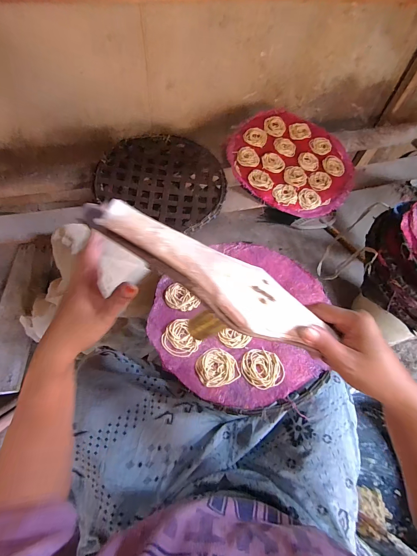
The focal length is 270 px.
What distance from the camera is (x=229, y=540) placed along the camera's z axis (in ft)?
0.874

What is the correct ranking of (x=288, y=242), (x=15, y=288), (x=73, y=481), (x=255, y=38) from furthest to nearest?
1. (x=288, y=242)
2. (x=15, y=288)
3. (x=255, y=38)
4. (x=73, y=481)

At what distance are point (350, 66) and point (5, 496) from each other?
1384 mm

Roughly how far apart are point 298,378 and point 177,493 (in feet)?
0.891

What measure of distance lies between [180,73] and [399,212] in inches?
30.18

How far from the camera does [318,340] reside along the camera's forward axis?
248 mm

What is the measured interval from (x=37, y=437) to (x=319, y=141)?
99.2 cm

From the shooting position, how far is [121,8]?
683mm

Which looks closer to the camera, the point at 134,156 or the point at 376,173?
the point at 134,156

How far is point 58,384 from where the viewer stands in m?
0.280

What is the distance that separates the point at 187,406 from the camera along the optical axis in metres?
0.500

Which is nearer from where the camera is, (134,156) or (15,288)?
(134,156)

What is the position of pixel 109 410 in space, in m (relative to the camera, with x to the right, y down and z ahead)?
(-0.160, 0.215, 0.433)

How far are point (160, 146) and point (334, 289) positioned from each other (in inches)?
30.66

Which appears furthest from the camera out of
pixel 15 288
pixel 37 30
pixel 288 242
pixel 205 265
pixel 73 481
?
pixel 288 242

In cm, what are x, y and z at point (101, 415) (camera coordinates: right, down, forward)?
(-17.2, 22.2, 43.0)

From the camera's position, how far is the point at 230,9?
72.5 cm

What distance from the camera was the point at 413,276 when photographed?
60.4cm

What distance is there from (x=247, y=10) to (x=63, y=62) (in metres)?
0.537

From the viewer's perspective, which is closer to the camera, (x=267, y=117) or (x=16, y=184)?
(x=16, y=184)

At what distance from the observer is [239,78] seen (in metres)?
0.886

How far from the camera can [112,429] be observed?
42.7 cm

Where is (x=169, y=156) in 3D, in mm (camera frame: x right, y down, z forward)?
(-117, -363, 796)
